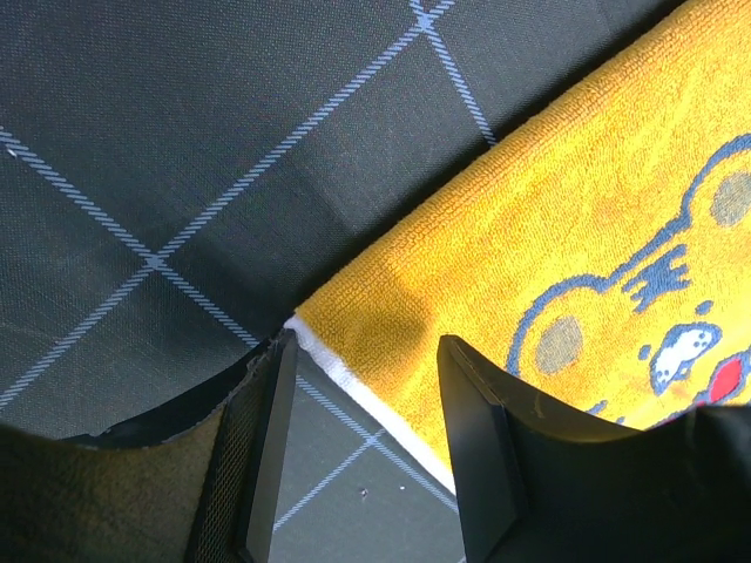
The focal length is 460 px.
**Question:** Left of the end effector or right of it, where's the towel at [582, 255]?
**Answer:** right

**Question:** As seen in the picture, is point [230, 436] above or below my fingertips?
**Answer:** below

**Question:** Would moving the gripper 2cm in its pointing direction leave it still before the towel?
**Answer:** yes

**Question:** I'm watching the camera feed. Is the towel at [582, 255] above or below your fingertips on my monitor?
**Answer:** above

